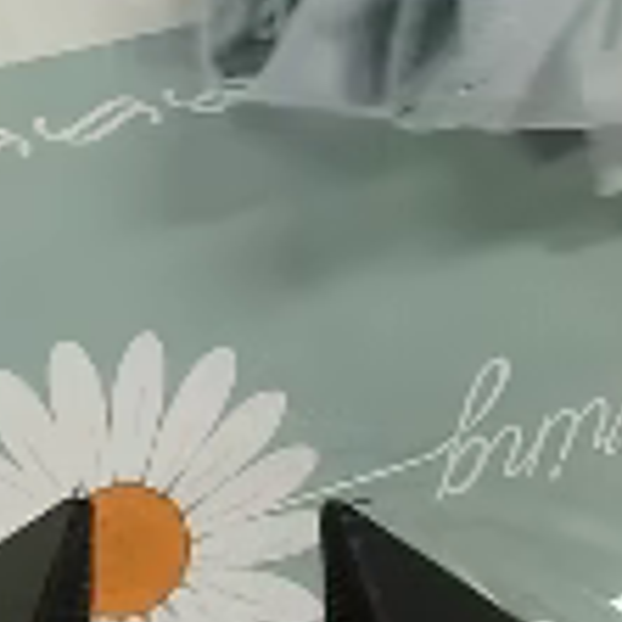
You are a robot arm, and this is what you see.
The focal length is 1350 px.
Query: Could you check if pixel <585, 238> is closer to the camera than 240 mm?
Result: No
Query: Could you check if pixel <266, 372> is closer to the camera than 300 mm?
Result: No
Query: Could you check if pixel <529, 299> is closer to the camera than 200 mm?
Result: No
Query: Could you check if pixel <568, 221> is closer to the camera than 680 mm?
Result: Yes
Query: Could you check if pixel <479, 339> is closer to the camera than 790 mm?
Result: Yes
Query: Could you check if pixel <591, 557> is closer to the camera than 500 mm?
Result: Yes
